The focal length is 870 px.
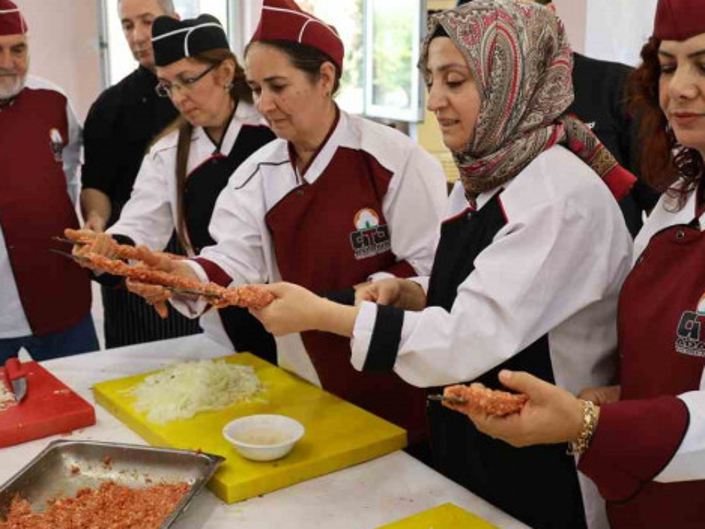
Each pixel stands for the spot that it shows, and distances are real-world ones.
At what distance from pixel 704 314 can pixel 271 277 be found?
1.47m

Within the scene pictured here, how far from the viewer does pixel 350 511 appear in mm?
1806

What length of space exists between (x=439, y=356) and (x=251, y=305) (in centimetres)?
44

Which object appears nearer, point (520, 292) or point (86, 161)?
point (520, 292)

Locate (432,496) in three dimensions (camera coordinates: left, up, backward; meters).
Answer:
(-0.17, -0.50, -1.86)

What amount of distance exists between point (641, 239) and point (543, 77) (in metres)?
0.41

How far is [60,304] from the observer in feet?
12.0

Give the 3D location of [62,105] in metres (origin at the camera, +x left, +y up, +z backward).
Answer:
(1.25, 0.69, -3.72)

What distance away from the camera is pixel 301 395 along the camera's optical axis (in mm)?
2338

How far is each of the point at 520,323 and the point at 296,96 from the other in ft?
3.66

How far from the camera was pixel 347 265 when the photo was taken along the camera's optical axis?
2557mm

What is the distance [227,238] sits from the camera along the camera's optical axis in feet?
8.76

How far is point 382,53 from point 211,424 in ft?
21.6

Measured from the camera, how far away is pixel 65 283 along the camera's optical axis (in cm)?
365

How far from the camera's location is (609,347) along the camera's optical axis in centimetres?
188

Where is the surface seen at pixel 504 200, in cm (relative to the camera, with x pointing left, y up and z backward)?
(-32, 14, -186)

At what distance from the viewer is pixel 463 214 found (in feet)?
6.61

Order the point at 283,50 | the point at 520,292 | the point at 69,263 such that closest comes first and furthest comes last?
1. the point at 520,292
2. the point at 283,50
3. the point at 69,263

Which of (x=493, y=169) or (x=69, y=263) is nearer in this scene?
(x=493, y=169)

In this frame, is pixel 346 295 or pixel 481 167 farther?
pixel 346 295

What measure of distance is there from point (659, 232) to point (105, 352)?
5.96ft

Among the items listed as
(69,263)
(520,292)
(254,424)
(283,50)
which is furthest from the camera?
(69,263)

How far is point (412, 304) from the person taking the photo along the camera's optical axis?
2.28 meters
